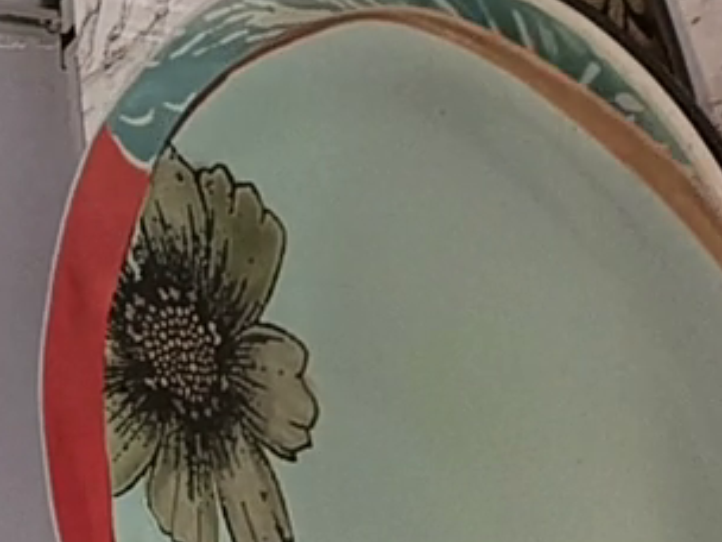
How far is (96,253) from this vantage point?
0.698 feet

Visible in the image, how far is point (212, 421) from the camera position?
184 millimetres

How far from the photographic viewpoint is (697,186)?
9.3cm

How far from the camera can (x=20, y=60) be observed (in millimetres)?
396

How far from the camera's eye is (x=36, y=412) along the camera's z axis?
1.135 feet

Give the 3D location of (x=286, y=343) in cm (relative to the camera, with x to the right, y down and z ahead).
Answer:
(-1.6, 1.5, 16.8)

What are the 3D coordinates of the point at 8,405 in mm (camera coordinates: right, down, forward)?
(-161, 58, 338)

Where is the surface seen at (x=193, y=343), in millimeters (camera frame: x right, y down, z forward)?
(-40, 17, 187)

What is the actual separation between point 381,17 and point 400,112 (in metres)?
0.018

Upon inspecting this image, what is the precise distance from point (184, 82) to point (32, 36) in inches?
10.45

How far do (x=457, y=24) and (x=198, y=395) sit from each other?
0.108 metres

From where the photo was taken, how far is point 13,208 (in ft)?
1.217

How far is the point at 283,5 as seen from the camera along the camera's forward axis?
160 mm

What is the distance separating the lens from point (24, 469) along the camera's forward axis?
333mm

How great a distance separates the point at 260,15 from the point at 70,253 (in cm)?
9.6

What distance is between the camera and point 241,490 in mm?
178
